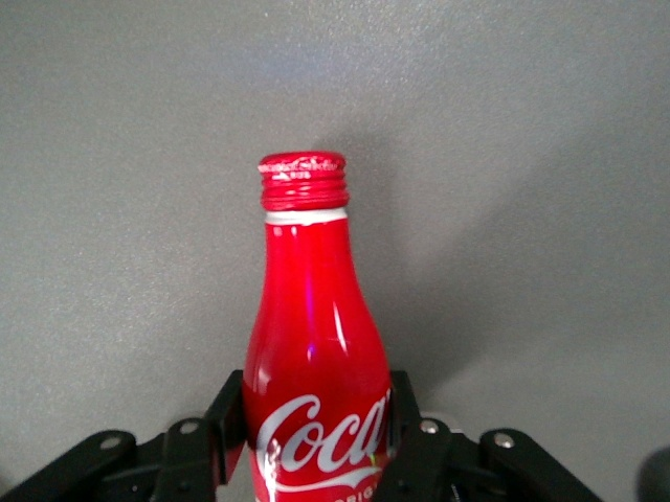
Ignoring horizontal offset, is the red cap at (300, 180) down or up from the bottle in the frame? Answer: up
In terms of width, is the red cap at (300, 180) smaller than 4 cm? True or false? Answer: true
